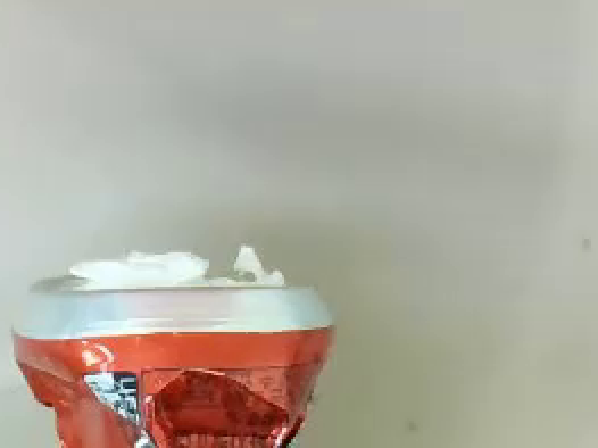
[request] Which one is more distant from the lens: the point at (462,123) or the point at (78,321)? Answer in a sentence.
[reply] The point at (462,123) is the farther one.
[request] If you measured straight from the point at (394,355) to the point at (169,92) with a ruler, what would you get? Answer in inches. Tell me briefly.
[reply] Around 4.2 in, point to point.
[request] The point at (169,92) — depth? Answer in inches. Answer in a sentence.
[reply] The depth is 9.9 in.
